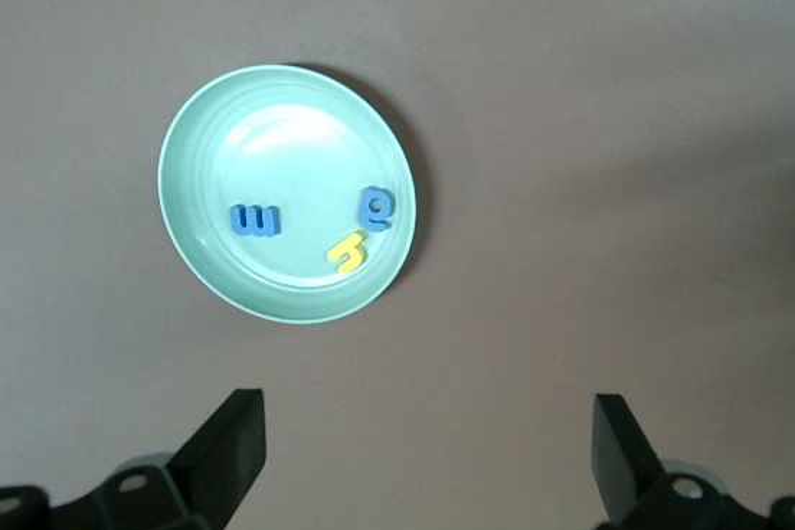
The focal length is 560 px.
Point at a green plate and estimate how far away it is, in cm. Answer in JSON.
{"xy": [285, 179], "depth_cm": 43.2}
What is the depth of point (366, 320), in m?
0.46
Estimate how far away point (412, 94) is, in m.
0.41
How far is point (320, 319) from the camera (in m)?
0.44
